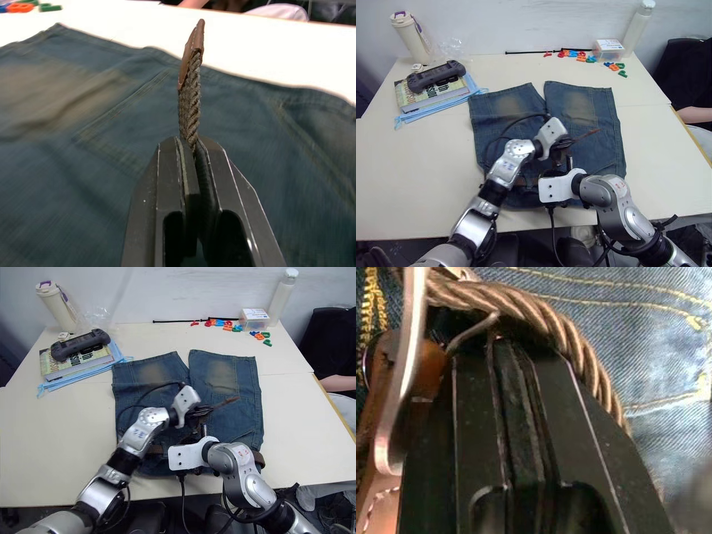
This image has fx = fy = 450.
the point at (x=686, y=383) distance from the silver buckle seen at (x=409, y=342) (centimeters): 13.8
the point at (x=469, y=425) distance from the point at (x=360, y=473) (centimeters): 3.5
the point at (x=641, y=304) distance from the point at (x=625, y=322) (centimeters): 1.1
